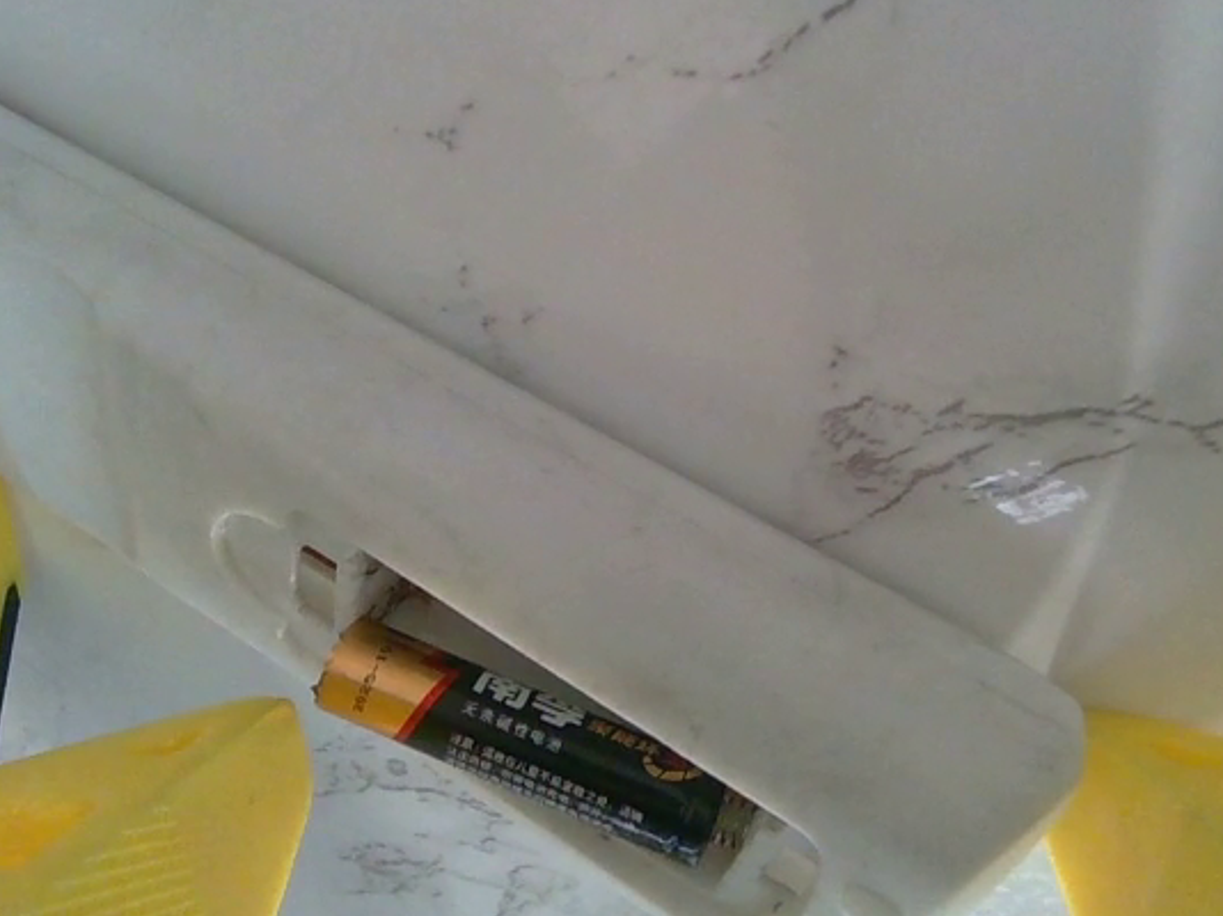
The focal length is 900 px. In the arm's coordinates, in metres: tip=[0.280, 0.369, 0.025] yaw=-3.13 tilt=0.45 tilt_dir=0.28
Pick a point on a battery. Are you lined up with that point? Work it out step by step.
Battery: at (495, 727)
Going straight down, the gripper lands at: (676, 749)
Gap right in the picture ≈ -0.017 m
Gap up in the picture ≈ 0.004 m
Picture right, in the arm's axes = (cos(yaw), sin(yaw)) = (cos(-3.13), sin(-3.13)) = (-1.000, -0.012)
Picture up, in the arm's axes = (-sin(yaw), cos(yaw)) = (0.012, -1.000)
Move = gap right · picture right + gap up · picture up = -0.017 · (-1.000, -0.012) + 0.004 · (0.012, -1.000) = (0.017, -0.004) m
Goal = tip + move = (0.280, 0.369) + (0.017, -0.004) = (0.297, 0.365) m
Distance to move = √(0.017² + (-0.004)²) = 0.017 m
Lined up (within 0.02 m)? 0.017 < 0.02, so yes
